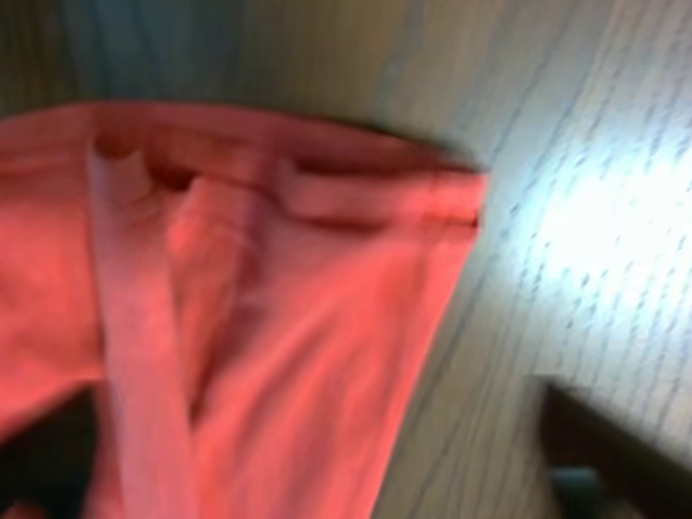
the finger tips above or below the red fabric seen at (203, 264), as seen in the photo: below
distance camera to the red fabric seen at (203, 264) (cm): 17
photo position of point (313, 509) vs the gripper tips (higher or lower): lower
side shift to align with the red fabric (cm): 4 to the left
